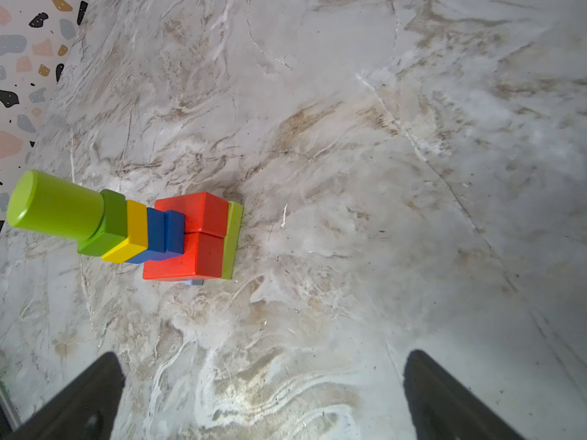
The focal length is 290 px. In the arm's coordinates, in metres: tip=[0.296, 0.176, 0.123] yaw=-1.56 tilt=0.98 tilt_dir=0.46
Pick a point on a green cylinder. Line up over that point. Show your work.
Green cylinder: at (53, 207)
Going straight down, the gripper lands at: (356, 345)
Offset right in the picture ~ -0.111 m
Offset up in the picture ~ 0.066 m
Picture right, in the arm's axes = (cos(yaw), sin(yaw)) = (cos(-1.56), sin(-1.56)) = (0.011, -1.000)
Picture up, in the arm's axes = (-sin(yaw), cos(yaw)) = (1.000, 0.011)
Move = offset right * picture right + offset up * picture up = -0.111 * (0.011, -1.000) + 0.066 * (1.000, 0.011) = (0.065, 0.112) m
Goal = tip + move = (0.296, 0.176) + (0.065, 0.112) = (0.361, 0.288) m
Length of the move = sqrt(0.065**2 + 0.112**2) = 0.129 m
Lined up already (within 0.02 m)? 0.129 >= 0.02, so no
